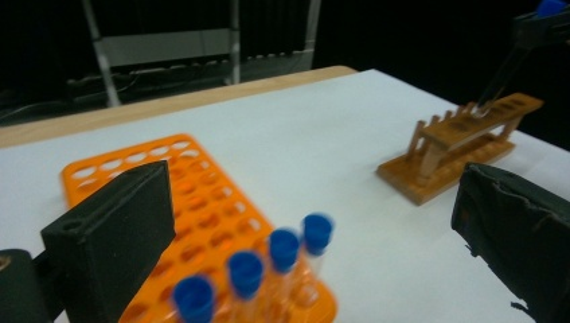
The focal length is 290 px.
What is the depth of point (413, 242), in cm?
29.2
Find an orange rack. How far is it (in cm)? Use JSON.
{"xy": [221, 225], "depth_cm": 22.7}
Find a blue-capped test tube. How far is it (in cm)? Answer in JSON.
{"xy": [317, 221], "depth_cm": 15.3}
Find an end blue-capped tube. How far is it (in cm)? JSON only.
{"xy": [192, 295], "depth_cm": 11.3}
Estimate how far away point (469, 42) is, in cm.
97.2
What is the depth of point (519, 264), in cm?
6.6
